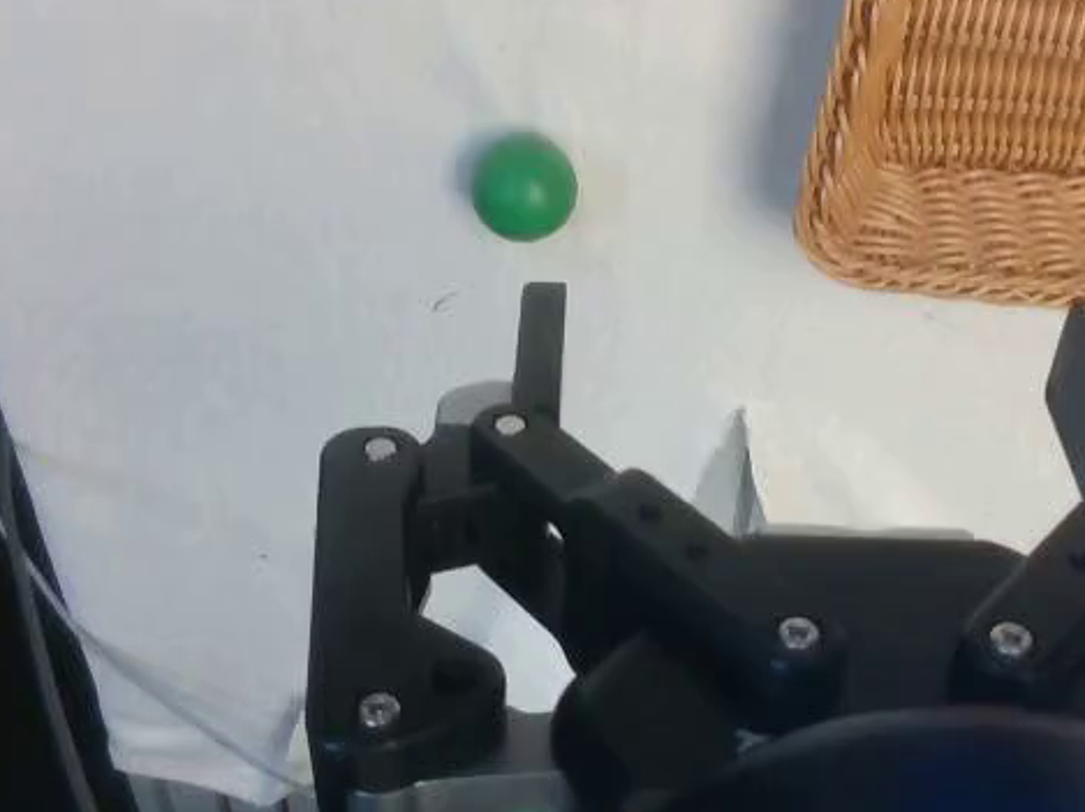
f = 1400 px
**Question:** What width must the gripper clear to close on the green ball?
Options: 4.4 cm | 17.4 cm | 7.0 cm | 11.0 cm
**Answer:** 4.4 cm

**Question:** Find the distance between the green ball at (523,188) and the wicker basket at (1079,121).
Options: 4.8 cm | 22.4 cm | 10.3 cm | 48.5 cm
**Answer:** 22.4 cm

